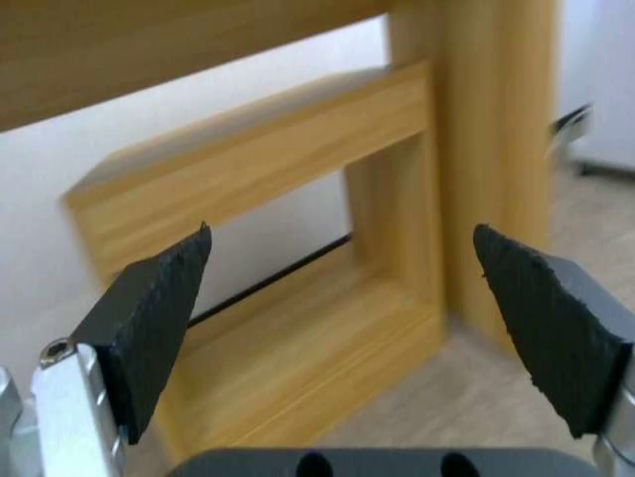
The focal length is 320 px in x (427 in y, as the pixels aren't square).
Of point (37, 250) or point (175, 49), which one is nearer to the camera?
point (175, 49)

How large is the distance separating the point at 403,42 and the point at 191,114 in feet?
1.842

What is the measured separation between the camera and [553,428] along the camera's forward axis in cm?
53.8

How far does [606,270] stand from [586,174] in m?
0.535

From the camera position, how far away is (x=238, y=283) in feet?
3.350

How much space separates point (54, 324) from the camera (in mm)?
808

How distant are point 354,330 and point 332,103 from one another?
0.380m

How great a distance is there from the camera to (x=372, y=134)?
0.550 meters

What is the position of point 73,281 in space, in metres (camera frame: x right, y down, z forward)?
(-0.629, 0.093, 0.810)

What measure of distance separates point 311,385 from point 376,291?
0.264 metres

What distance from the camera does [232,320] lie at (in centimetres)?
83.9

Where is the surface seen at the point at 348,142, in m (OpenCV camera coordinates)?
(0.050, -0.114, 0.535)

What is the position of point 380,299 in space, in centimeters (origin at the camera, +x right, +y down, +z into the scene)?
(15.1, 11.9, 77.1)

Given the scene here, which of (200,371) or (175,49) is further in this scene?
(200,371)

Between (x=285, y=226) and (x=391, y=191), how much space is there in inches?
16.81

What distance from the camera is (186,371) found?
729 mm

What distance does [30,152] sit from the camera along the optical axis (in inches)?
28.40

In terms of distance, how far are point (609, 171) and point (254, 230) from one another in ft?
4.190

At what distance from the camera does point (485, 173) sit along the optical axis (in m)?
0.598

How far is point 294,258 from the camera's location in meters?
1.089

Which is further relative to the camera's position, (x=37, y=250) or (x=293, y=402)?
(x=37, y=250)
